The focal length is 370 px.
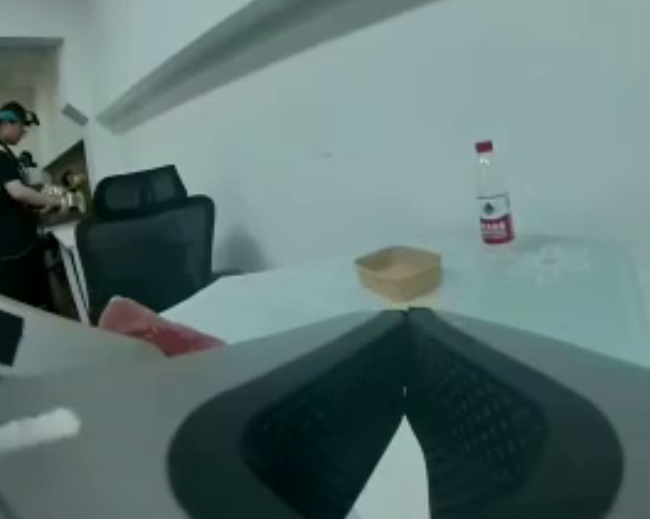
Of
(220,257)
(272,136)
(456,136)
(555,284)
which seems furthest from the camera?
(220,257)

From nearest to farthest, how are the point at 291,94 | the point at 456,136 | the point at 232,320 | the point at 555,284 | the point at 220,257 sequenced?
1. the point at 555,284
2. the point at 232,320
3. the point at 456,136
4. the point at 291,94
5. the point at 220,257

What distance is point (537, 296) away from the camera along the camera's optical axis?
510 mm

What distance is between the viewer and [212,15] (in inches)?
44.72

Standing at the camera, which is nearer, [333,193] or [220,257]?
[333,193]

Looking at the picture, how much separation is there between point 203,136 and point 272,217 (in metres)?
0.60

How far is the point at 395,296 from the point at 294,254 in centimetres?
85.0

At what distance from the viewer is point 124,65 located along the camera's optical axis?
75.36 inches

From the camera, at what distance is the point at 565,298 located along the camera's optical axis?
47.4 cm

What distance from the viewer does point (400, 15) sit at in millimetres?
805

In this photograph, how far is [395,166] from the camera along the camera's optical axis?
0.99 meters

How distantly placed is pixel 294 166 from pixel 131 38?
136.4 cm

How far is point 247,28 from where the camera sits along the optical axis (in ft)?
3.92

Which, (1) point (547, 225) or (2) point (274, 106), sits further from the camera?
(2) point (274, 106)

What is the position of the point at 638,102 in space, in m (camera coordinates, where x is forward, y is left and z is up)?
(0.506, -0.600, 0.267)

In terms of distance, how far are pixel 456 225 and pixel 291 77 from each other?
74.1cm

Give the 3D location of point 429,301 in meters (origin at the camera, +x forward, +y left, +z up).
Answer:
(0.603, -0.165, -0.072)

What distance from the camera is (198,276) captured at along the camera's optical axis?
1407 millimetres

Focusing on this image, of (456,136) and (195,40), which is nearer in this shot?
(456,136)

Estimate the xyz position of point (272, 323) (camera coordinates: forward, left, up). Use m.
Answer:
(0.670, 0.090, -0.109)

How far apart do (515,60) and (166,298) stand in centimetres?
138.0

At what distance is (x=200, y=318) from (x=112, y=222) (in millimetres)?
908

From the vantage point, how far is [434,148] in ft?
2.88
